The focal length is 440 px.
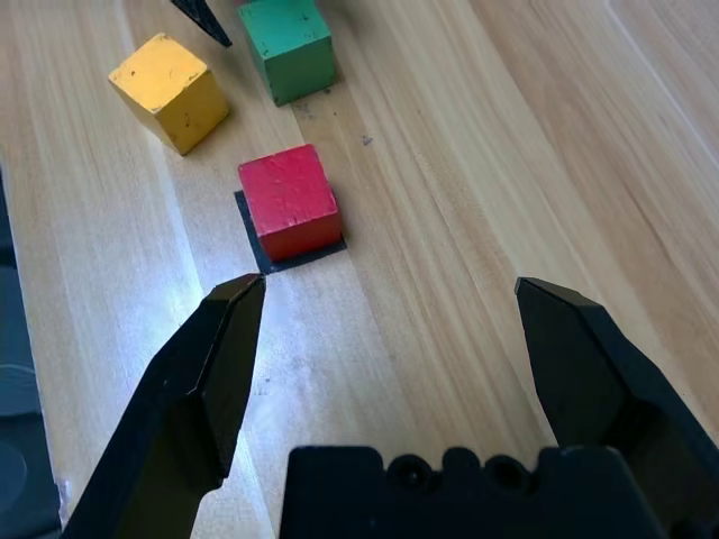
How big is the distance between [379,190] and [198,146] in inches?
4.38

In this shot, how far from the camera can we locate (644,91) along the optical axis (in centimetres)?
28.0

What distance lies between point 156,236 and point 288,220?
0.09 meters

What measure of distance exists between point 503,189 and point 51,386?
265mm

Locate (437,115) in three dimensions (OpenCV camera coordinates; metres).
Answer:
(0.052, -0.095, 0.275)

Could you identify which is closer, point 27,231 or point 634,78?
point 27,231

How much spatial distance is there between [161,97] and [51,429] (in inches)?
6.92

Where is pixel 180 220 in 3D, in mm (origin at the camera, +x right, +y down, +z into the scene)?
(-98, -27, 250)

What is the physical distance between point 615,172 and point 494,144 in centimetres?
7.3

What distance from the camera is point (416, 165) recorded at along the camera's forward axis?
0.866ft

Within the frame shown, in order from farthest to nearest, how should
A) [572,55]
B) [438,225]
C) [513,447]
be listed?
[572,55], [438,225], [513,447]

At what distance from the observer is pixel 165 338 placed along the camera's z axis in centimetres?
22.9

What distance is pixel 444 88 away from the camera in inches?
11.06

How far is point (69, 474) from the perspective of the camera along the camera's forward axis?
209 mm

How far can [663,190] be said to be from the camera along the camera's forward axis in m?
0.26

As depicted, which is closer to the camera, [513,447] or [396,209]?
[513,447]

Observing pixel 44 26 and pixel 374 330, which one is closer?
pixel 374 330

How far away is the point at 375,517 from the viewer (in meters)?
0.06

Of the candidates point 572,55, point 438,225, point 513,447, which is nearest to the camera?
point 513,447

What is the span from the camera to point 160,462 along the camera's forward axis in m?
0.07

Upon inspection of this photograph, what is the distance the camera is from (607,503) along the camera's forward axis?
0.06 m

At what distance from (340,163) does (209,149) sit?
0.08 metres

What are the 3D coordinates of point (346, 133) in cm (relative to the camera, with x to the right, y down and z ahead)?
(-0.4, -8.2, 27.0)
